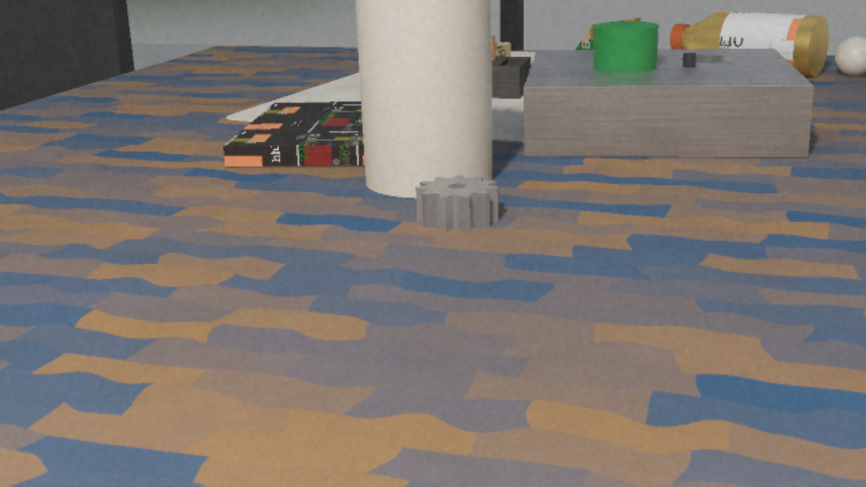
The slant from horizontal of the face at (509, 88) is 90 deg.
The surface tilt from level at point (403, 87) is 90 deg.
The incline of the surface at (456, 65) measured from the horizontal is 90 deg.
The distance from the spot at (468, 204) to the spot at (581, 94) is 20 cm.
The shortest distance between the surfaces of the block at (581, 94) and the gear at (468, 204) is 14 cm.
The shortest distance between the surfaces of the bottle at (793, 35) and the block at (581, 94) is 14 cm.
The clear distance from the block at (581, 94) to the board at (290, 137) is 10 cm.
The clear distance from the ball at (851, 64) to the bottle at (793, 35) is 1 cm.
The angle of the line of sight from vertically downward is 72 deg.
